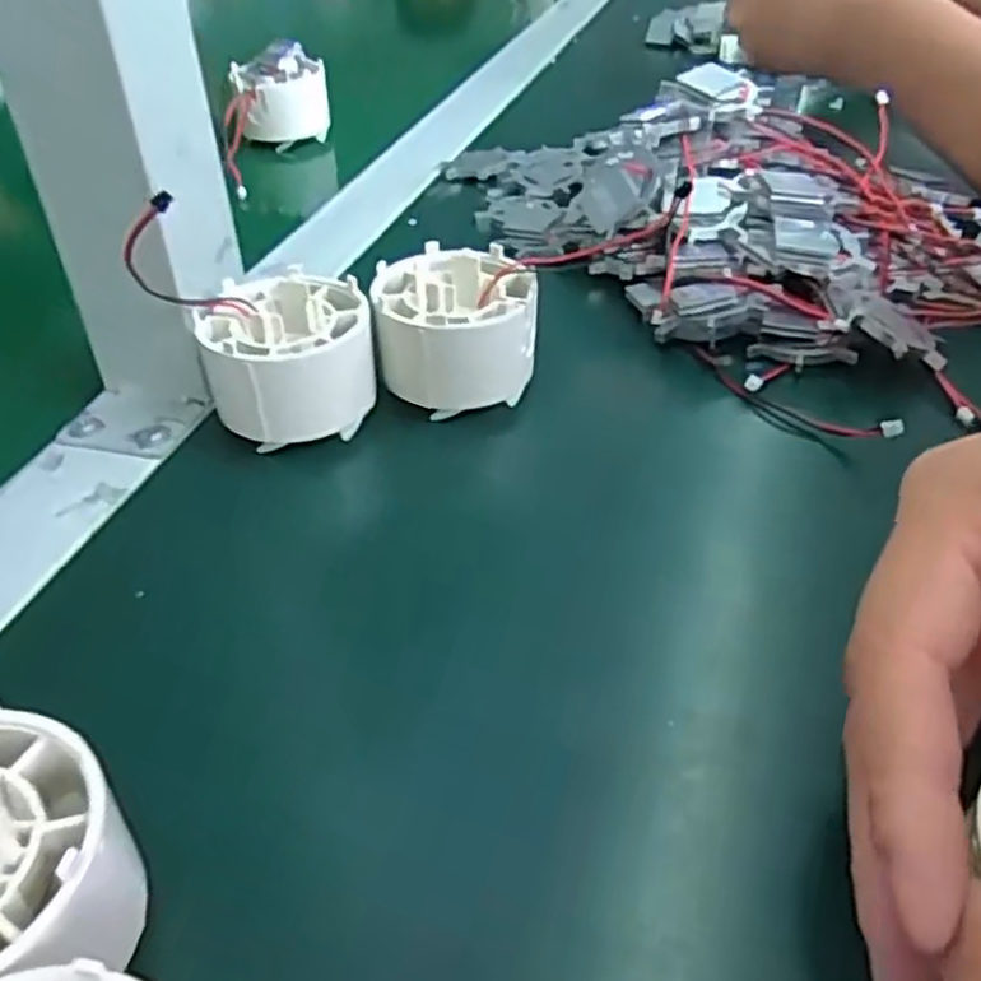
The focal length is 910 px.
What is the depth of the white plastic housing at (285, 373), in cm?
28.6
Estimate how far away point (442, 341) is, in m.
0.276
